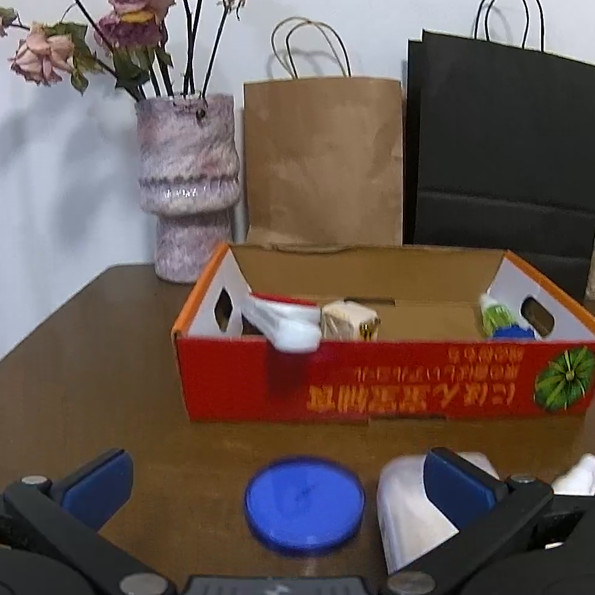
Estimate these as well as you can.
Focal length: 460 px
To put the blue lid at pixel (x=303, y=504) where the cardboard box at pixel (x=429, y=365) is, should it go right or left in the photo?
A) right B) left
Answer: A)
Fingers open to 3 centimeters. Is the blue lid too wide for them?
A) No B) Yes
Answer: B)
